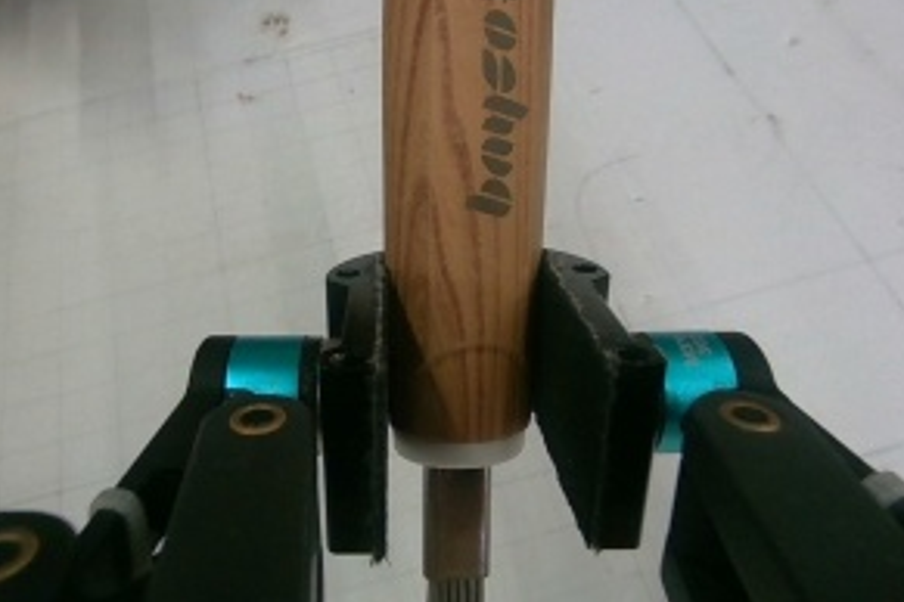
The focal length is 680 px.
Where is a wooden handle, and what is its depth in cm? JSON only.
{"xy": [467, 41], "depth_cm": 8.6}
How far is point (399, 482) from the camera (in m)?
0.235
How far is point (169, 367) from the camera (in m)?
0.265
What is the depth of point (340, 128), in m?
0.321
